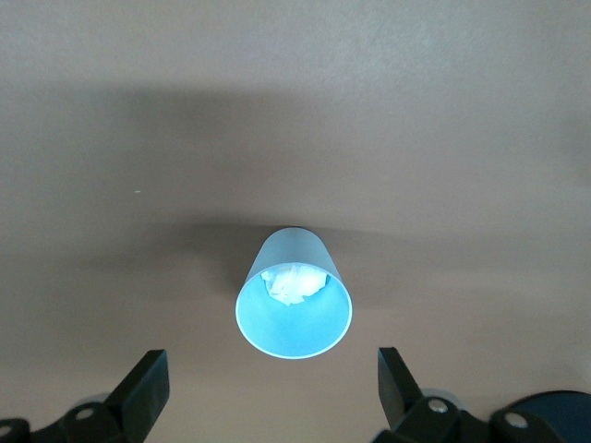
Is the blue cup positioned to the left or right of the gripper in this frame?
Right.
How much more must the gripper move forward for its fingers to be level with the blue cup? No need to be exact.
10 centimeters.
